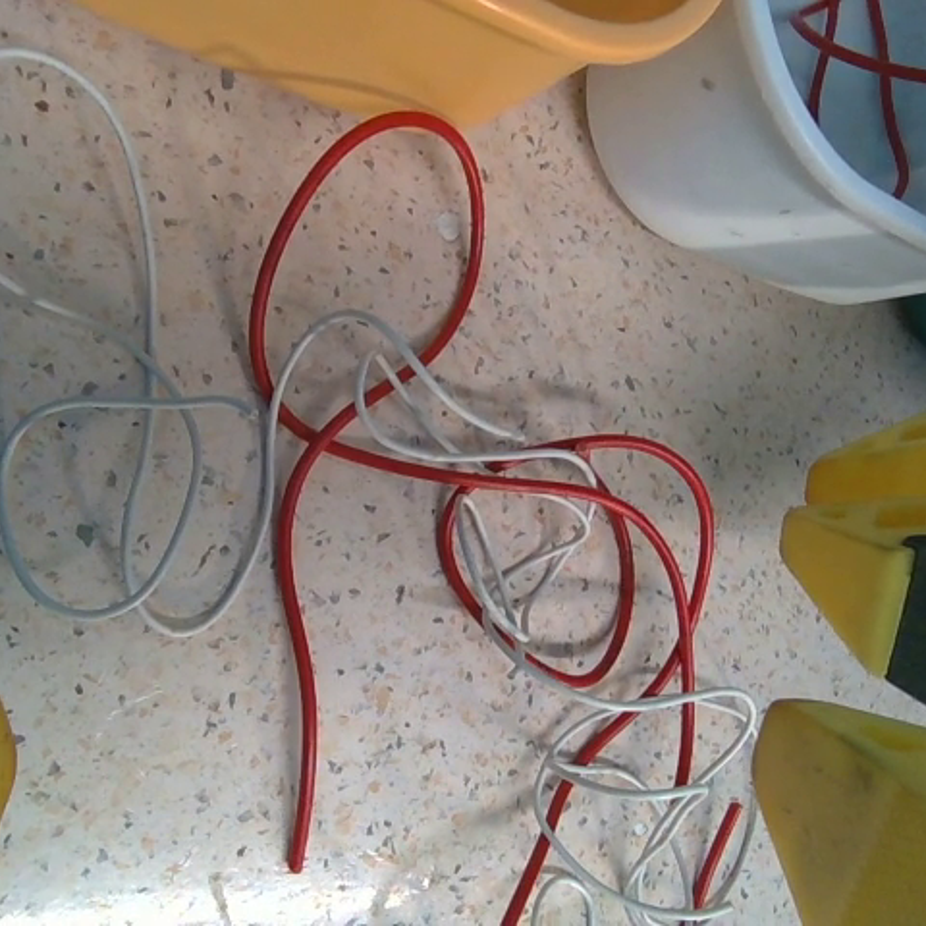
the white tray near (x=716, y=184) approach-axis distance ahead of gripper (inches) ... 5.3
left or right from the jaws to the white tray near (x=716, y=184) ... right
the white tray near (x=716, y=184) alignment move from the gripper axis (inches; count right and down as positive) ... 3.3, -2.0
